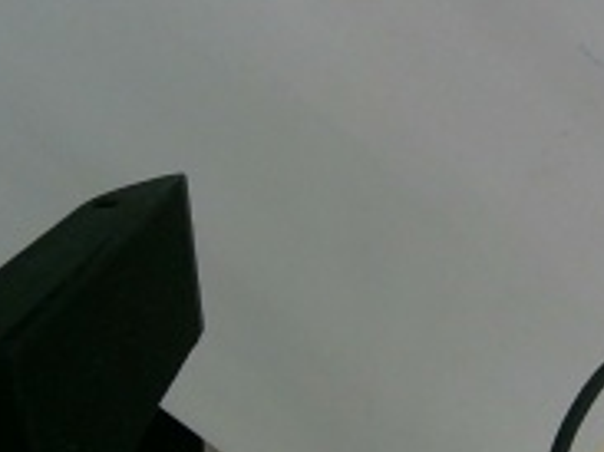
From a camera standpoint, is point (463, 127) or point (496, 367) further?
point (496, 367)

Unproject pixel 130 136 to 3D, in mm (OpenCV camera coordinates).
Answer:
(-81, -44, 368)

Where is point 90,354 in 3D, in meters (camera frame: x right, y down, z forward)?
(-0.020, 0.012, 0.077)

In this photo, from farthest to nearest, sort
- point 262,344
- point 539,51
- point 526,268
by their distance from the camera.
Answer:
point 262,344 → point 526,268 → point 539,51

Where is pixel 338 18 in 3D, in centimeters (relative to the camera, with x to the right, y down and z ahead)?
(1.7, -9.9, 33.8)

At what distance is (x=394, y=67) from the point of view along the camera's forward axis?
0.338 meters

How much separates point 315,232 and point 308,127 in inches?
2.07

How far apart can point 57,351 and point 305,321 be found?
0.307m

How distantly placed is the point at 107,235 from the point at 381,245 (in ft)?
0.928

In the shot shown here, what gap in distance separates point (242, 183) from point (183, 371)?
102mm

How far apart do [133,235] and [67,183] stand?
1.015 feet

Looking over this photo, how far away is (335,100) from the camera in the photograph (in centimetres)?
34.7

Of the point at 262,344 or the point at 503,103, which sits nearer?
the point at 503,103

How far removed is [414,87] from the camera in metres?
0.339

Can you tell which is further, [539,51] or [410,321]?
[410,321]

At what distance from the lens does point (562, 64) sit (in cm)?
32.4

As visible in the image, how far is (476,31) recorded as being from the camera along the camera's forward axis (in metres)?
0.328

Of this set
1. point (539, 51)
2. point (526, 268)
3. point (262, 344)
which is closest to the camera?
point (539, 51)

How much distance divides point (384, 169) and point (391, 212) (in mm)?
22

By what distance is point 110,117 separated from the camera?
0.367m

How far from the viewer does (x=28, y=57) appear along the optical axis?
1.206 ft

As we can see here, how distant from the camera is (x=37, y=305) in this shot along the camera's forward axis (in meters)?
0.071

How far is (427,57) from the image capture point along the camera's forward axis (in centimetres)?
33.5
